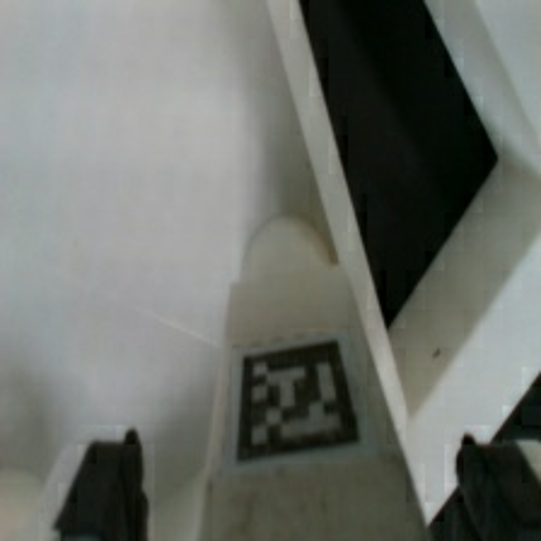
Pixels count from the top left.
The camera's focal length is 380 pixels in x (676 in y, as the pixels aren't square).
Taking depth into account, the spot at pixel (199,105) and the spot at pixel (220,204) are 0.018 m apart.
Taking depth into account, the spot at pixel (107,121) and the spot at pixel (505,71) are 0.108 m apart.
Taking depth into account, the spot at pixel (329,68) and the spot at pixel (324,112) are 0.007 m apart.
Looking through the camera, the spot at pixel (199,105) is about 0.115 m away.
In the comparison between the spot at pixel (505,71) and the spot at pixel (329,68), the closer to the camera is the spot at pixel (505,71).
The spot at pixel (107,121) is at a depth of 0.115 m.
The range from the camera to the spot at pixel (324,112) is 0.115 m.
